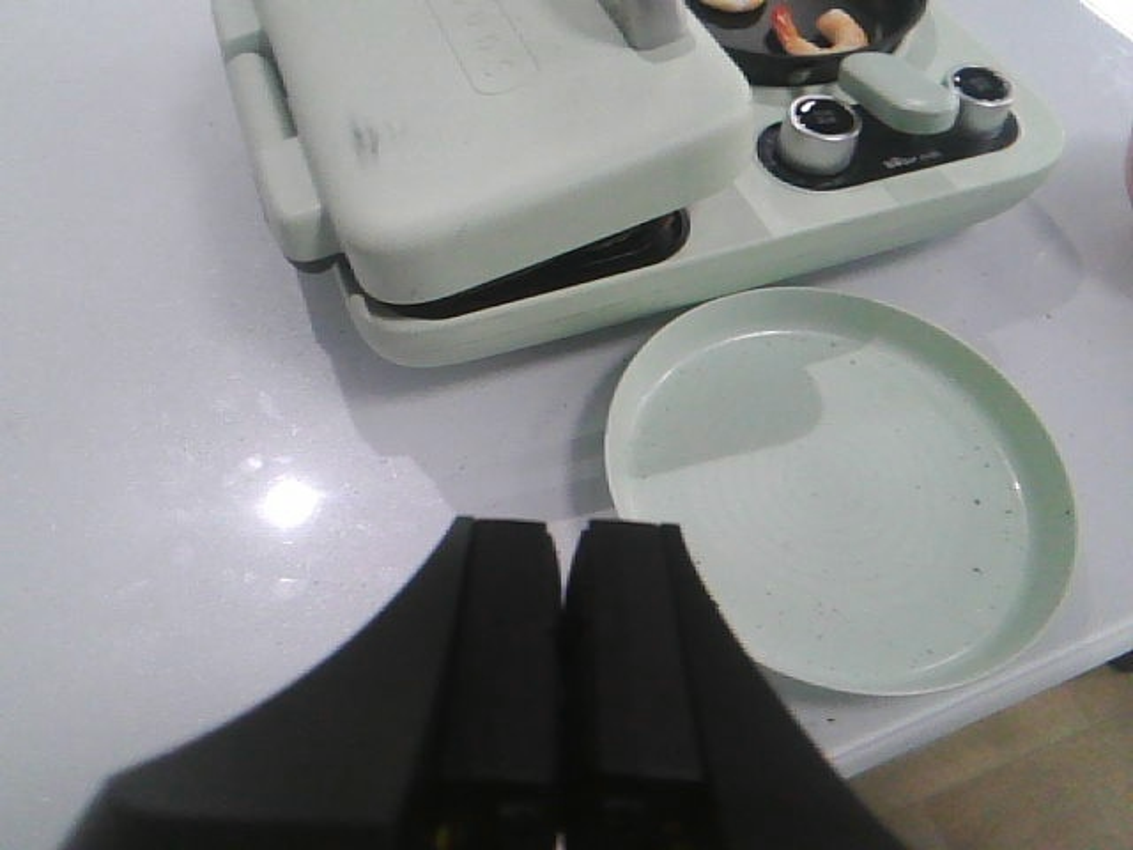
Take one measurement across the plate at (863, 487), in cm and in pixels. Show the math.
Physical size ≈ 18.3 cm
Opposite edges: (688, 313), (1011, 658)
Apparent size = sqrt((1011 - 688)^2 + (658 - 313)^2) = 473 px
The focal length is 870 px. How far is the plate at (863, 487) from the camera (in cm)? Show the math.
Distance = focal length * physical size / apparent size = 870 * 18.3 / 473 = 33.7 cm
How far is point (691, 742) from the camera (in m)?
0.075
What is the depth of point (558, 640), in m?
0.091
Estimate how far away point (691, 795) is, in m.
0.070
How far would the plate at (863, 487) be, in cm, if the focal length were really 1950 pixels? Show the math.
Distance = focal length * physical size / apparent size = 1950 * 18.3 / 473 = 75.4 cm
